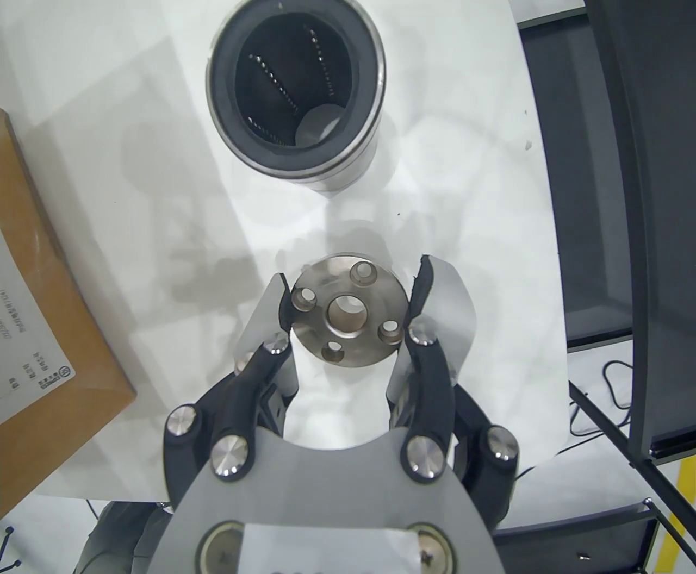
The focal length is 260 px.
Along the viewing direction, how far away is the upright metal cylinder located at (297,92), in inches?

Depth: 4.2 inches.

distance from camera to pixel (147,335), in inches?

Close to 7.3 inches.

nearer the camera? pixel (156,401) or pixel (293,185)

Pixel (293,185) is closest.

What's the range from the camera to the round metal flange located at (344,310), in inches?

The round metal flange located at (344,310) sits about 4.6 inches away.

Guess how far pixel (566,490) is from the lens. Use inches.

Its depth is about 32.3 inches.

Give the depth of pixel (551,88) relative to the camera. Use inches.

It's 22.7 inches away.

